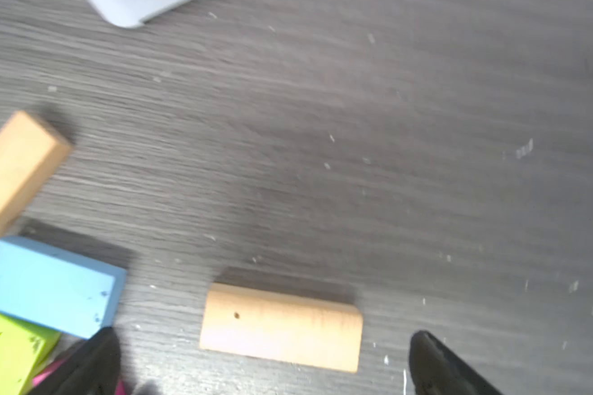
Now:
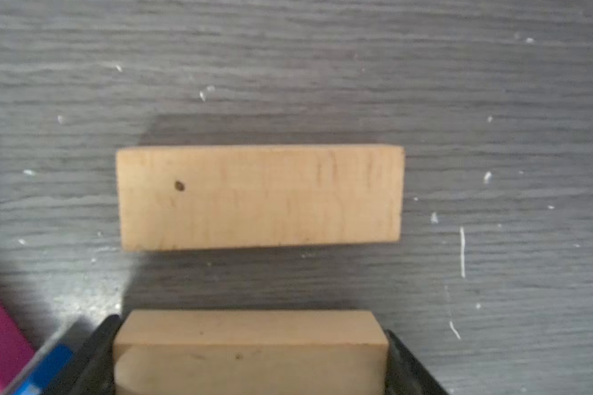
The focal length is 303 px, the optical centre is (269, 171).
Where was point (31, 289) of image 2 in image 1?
[134, 357]
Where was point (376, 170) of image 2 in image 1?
[346, 325]
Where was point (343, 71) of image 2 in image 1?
[335, 258]
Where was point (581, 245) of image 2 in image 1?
out of view
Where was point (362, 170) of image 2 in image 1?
[338, 323]
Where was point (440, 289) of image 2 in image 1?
out of view
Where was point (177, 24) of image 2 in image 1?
[247, 220]
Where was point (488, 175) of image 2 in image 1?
hidden
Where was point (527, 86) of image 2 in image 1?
[447, 284]
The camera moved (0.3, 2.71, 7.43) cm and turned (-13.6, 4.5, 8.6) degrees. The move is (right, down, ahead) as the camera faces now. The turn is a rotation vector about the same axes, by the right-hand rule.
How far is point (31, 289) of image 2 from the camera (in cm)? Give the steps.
In image 1: (134, 357)
Lens distortion: small, but non-square pixels can throw off triangulation
Depth: about 9.2 cm
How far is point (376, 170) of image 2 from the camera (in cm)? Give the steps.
In image 1: (346, 325)
Lens distortion: small, but non-square pixels can throw off triangulation
Depth: about 7.7 cm
